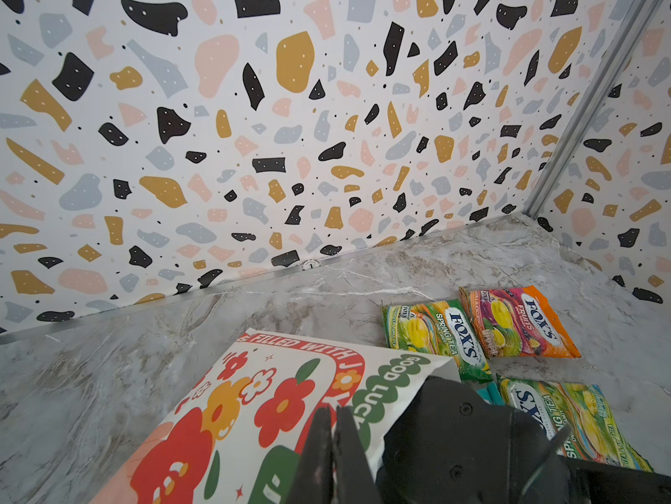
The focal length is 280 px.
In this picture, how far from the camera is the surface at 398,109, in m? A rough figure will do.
Approx. 0.48 m
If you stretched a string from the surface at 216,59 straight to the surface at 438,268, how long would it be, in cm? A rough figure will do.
Approx. 50 cm
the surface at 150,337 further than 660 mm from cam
No
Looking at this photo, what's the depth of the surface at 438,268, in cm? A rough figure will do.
Approx. 58 cm
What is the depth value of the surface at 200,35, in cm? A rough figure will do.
Approx. 34 cm
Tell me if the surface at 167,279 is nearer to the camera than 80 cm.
Yes
